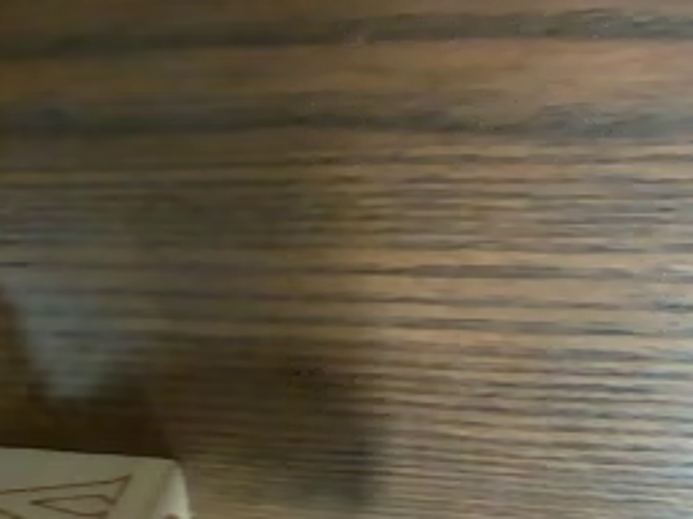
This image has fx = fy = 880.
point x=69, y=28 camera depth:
9.4 centimetres
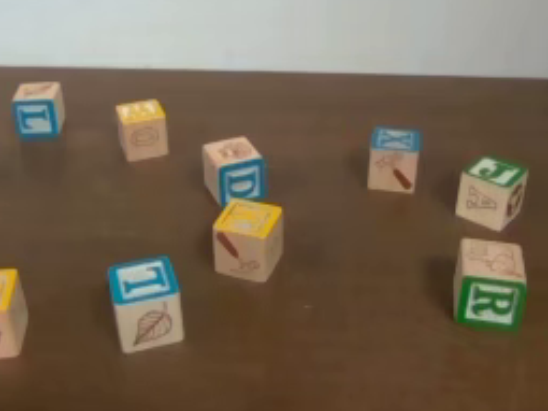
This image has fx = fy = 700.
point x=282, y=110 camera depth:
56.2 centimetres
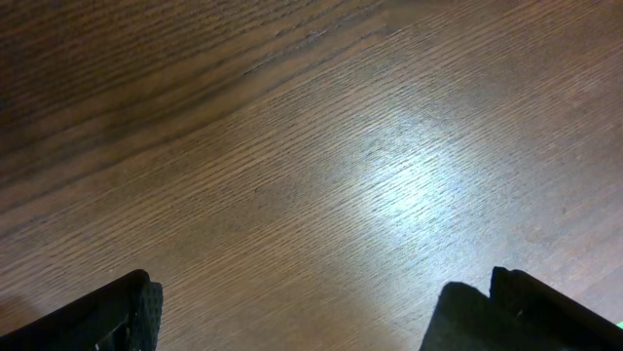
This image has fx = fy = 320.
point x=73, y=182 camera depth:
13.7 centimetres
